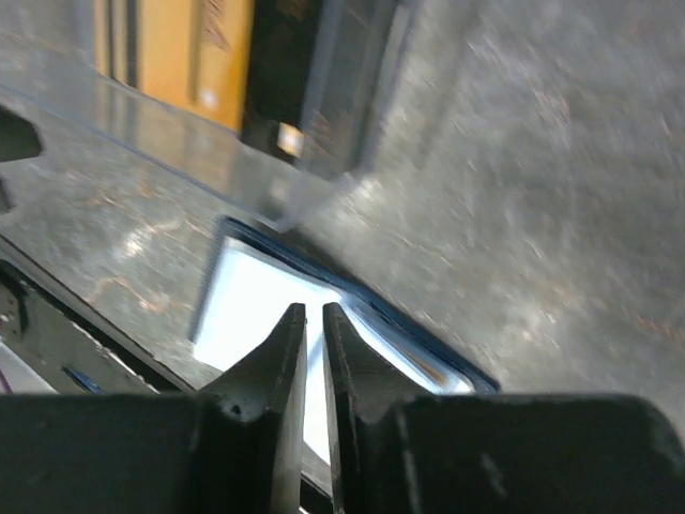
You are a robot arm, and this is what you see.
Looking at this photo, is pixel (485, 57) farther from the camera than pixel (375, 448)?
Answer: yes
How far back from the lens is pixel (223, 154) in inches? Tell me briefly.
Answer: Somewhere near 9.6 in.
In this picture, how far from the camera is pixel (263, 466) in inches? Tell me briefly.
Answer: Pixel (263, 466) sits about 2.1 in away.
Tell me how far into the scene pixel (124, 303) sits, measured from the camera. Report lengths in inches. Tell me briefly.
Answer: It's about 13.5 in away.
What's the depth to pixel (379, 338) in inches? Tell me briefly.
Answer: That's 8.5 in.
